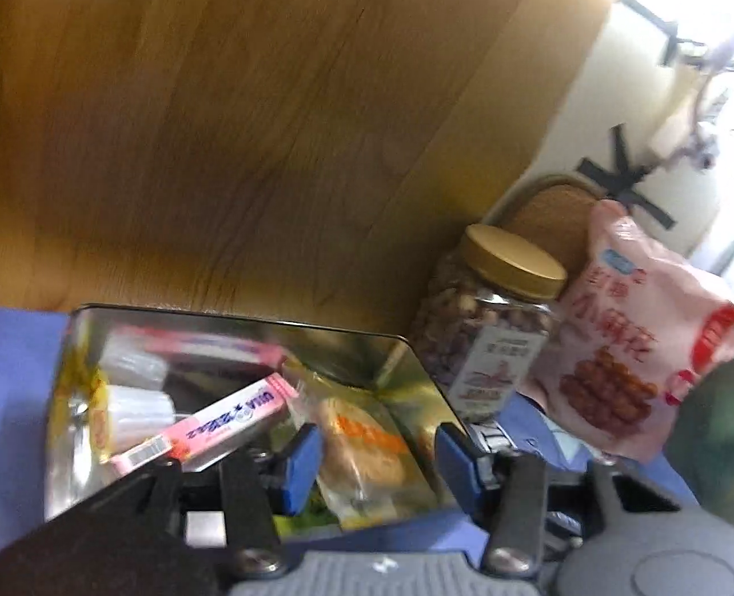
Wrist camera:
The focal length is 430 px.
**Question:** Any idea how far the shiny metal tin @ (236,324) is from the pink snack bag @ (637,342)? Round it. Answer in a sentence.
**Answer:** The shiny metal tin @ (236,324) and the pink snack bag @ (637,342) are 36 cm apart.

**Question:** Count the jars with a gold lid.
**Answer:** One jar

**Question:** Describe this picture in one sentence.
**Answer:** A gripper with two blue-padded fingers reaches toward an open metal tin of packaged items, with a gold-lidded jar and a pink snack bag beside it and a wooden panel behind.

**Question:** Is the wooden panel @ (259,130) in excess of 10 cm from the lens? (yes/no)
**Answer:** yes

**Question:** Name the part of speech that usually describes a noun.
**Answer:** An adjective

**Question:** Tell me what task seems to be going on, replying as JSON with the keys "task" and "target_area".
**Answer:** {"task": "picking up or placing packaged items", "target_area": "open metal tin"}

